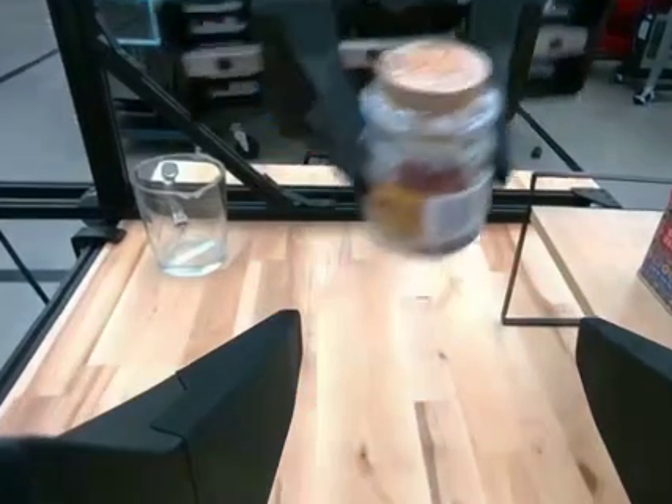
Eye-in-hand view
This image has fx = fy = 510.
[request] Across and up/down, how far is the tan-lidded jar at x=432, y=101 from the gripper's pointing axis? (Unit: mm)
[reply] Shift 1 mm to the left and 45 mm up.
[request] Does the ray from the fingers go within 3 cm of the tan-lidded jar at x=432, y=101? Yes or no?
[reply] no
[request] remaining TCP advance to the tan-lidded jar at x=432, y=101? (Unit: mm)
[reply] That'd be 41 mm.
